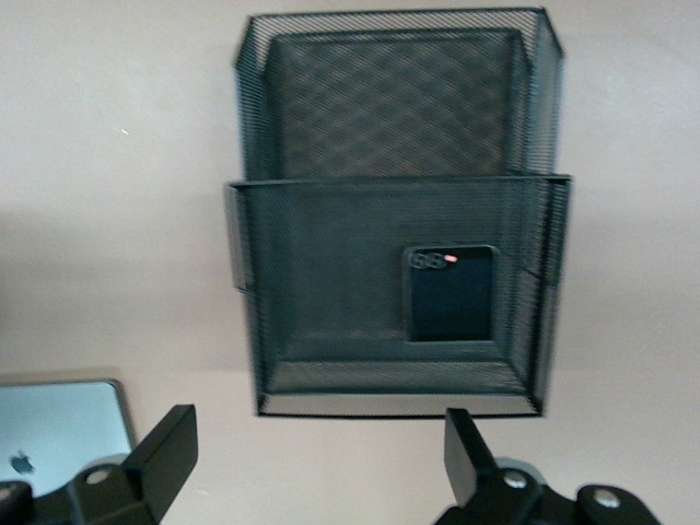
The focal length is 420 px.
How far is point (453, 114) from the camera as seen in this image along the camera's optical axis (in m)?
0.433

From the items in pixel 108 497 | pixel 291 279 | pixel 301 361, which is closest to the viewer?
pixel 108 497

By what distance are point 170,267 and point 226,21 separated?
27.1 cm

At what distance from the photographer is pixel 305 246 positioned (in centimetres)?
47.0

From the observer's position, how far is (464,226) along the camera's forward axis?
0.459 m

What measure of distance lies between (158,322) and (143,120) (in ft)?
0.759

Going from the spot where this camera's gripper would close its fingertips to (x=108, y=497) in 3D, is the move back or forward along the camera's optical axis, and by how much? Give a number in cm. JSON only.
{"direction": "back", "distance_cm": 6.5}

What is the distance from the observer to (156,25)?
1.387ft

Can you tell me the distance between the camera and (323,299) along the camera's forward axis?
485 mm

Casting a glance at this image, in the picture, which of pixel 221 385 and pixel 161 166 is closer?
pixel 161 166

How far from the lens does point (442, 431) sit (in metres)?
0.537

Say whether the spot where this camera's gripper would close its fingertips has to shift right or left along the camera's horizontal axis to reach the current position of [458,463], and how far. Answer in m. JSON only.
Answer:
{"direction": "right", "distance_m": 0.043}

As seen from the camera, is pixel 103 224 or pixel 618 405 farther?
pixel 618 405

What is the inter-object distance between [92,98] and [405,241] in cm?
36.6

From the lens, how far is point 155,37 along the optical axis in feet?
1.397

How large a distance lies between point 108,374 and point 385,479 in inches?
15.04

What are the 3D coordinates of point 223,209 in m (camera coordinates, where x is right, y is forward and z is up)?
(-0.143, 0.469, 0.061)

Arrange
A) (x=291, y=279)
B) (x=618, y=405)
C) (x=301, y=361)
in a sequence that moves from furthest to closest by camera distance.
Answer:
(x=618, y=405), (x=291, y=279), (x=301, y=361)

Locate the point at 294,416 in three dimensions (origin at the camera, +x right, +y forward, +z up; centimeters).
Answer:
(-4.9, 36.0, -13.0)

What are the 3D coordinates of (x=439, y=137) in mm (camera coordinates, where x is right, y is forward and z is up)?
(90, 440, 132)

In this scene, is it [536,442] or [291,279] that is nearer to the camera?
[291,279]

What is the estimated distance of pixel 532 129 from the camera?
374 mm

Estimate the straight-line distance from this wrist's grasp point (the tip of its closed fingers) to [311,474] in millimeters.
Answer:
456

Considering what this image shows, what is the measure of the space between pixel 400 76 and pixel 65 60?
347mm

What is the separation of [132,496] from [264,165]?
313mm

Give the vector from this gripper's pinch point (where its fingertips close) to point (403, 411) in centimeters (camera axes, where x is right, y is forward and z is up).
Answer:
(5.3, 19.2, -6.5)

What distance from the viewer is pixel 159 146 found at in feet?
1.489
